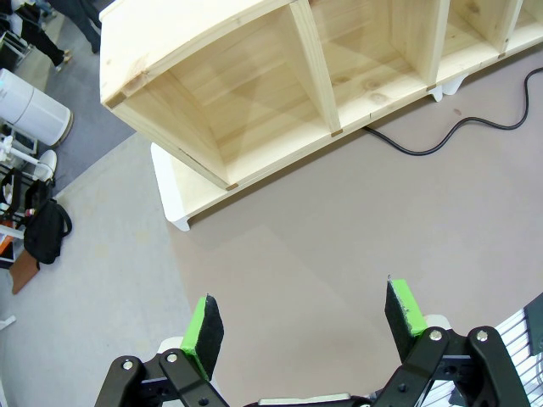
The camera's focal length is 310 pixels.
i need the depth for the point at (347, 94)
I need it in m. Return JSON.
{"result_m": 0.47}
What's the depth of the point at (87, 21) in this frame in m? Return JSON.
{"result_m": 2.01}
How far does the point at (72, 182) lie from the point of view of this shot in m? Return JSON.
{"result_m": 1.98}
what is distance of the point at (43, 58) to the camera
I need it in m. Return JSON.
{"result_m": 2.96}
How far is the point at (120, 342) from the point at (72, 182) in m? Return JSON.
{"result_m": 1.23}
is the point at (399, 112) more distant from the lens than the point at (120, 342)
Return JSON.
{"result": false}
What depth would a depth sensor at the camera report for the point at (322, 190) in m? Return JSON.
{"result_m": 0.52}
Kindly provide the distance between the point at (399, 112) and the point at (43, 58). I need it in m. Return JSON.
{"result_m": 4.49}
